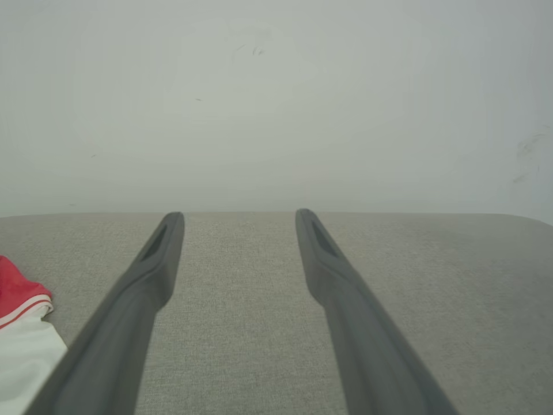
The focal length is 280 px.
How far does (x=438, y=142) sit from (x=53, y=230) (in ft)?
2.576

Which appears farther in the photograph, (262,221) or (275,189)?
(275,189)

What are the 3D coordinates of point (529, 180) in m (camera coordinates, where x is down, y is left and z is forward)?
(-0.075, -0.702, 0.816)

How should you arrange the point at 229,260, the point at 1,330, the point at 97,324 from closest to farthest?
the point at 97,324, the point at 1,330, the point at 229,260

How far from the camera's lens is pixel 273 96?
55.4 centimetres

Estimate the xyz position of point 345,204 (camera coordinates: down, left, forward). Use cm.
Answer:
(-0.7, -16.8, 70.9)

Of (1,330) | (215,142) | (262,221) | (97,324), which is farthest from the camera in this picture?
(215,142)

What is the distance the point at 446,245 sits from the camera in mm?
446

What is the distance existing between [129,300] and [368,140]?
2.125 ft

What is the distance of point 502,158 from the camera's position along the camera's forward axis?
75.4cm

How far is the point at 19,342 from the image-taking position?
0.693 feet

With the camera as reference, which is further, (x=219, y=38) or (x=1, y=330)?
(x=219, y=38)

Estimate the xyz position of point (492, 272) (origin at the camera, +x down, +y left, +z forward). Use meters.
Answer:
(0.086, -0.288, 0.394)

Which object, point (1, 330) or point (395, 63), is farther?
point (395, 63)

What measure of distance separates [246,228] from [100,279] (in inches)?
7.88

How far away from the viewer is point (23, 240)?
34.3 centimetres

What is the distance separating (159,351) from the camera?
231mm

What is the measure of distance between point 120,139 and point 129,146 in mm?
22

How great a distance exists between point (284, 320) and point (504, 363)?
0.205 meters

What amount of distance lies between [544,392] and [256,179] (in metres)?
0.519

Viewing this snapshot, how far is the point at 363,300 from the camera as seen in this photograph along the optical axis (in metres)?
0.069

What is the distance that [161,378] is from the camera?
213 mm

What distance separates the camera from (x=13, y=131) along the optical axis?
477 millimetres
